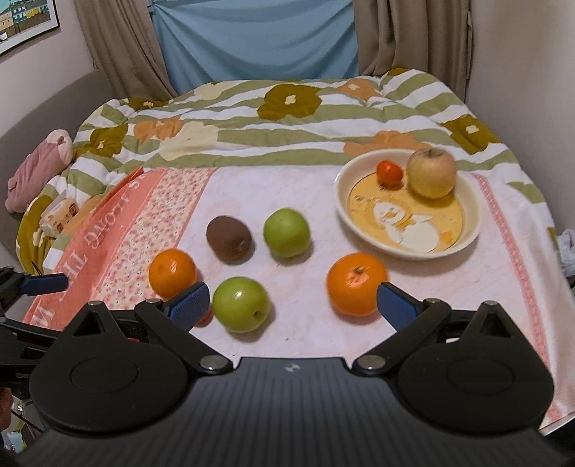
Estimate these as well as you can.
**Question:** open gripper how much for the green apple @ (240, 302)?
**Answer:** Close to 2.1 inches.

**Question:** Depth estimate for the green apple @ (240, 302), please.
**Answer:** It's roughly 9.0 inches from the lens.

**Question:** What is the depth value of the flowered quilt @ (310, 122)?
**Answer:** The flowered quilt sits about 33.8 inches away.

